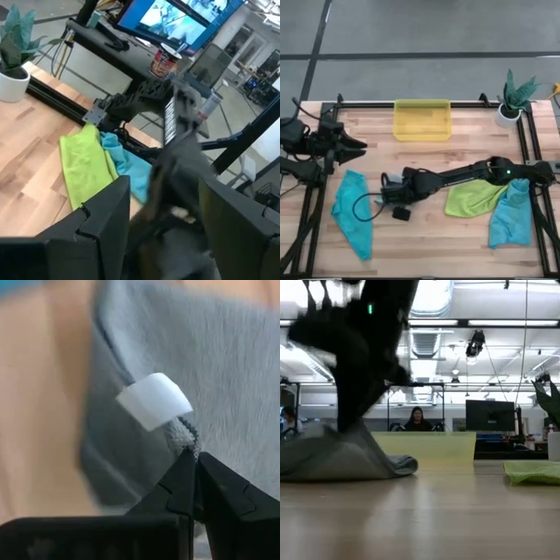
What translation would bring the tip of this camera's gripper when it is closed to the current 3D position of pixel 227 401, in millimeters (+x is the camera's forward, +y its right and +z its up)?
(53, 30, 30)

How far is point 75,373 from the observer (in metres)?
0.17

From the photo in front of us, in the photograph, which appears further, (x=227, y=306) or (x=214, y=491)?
(x=227, y=306)

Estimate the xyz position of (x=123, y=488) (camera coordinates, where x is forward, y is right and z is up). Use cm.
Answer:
(16.0, -1.0, -4.3)

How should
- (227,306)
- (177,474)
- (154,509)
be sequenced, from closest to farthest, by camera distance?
(154,509) < (177,474) < (227,306)

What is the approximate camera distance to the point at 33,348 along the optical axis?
166mm

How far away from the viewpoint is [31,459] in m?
0.16

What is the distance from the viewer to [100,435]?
0.532 ft

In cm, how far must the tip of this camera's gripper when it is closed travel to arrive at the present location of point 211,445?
5.6

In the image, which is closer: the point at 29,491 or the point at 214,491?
the point at 214,491

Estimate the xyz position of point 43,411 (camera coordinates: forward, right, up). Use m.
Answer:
(0.165, -0.058, 0.005)

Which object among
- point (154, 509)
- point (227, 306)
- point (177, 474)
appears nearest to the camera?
point (154, 509)

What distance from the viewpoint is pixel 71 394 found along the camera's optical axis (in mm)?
165

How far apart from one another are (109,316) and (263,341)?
101 mm

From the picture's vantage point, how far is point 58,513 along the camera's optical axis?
163mm

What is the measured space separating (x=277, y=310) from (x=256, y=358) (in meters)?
0.04

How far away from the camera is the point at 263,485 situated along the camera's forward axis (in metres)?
0.16

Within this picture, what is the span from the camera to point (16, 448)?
0.541 feet

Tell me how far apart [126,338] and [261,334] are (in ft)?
0.29

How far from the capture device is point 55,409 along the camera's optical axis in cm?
16.5

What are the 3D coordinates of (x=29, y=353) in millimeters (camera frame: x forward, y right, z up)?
(166, -67, 41)

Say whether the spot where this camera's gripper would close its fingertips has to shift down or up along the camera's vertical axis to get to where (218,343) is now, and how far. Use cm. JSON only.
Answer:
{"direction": "up", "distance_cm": 6.8}

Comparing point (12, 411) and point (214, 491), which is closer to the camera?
point (214, 491)

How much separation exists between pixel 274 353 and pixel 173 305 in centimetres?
7.4

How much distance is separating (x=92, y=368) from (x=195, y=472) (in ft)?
0.34

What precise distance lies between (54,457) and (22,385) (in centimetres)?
4.8

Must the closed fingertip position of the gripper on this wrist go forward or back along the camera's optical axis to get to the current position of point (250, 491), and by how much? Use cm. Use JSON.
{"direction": "back", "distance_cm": 4.0}
